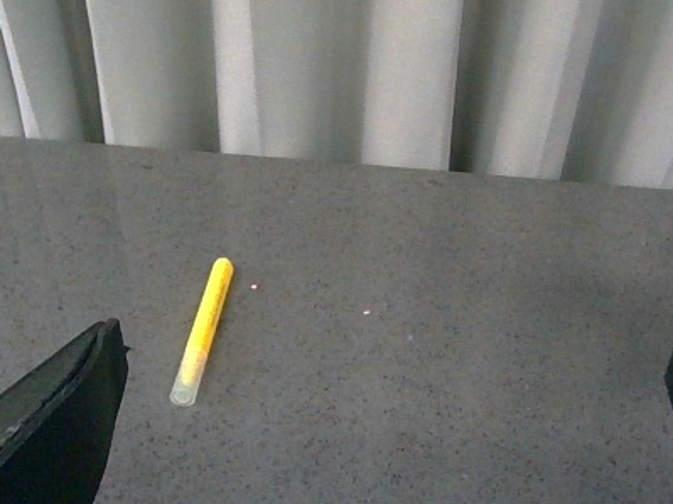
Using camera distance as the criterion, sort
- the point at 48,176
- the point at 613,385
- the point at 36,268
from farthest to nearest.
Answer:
the point at 48,176 → the point at 36,268 → the point at 613,385

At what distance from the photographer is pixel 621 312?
50.5 cm

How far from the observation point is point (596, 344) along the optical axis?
1.560 ft

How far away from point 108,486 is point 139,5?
428 mm

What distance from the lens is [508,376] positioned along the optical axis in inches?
17.52

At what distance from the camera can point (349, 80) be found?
655 millimetres

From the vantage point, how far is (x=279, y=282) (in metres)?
0.514

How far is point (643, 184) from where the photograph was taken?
0.677 meters

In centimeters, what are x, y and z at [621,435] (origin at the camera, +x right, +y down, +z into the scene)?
(17.0, 10.9, 40.9)

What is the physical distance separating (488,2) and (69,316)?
1.466 ft

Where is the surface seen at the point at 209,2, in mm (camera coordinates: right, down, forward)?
(-118, -232, 609)

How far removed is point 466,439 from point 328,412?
8.3 cm

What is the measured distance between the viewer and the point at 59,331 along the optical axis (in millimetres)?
460

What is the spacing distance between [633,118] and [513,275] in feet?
0.792

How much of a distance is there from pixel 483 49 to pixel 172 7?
0.973 ft

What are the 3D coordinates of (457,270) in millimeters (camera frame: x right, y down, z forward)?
(96, 14, 538)

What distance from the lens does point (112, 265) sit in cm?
52.3

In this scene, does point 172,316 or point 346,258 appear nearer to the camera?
point 172,316

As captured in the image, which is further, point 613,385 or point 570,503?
point 613,385

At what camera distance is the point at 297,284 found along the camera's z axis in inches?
20.21

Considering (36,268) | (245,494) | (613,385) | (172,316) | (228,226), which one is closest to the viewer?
(245,494)

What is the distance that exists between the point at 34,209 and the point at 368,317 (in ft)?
1.027

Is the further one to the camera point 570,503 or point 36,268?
point 36,268
